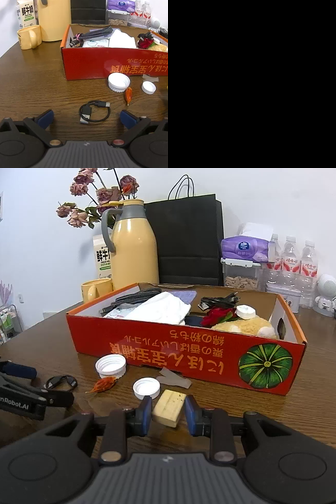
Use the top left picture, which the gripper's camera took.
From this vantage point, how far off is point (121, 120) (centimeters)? 13.3 centimeters.
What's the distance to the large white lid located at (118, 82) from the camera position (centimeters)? 19.1 centimeters.
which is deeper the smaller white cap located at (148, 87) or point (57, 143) The smaller white cap located at (148, 87).
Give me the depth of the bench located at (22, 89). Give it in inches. 8.0 inches.
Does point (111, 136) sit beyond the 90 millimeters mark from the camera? Yes.
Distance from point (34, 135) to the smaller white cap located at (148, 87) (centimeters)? 20.5 centimeters.
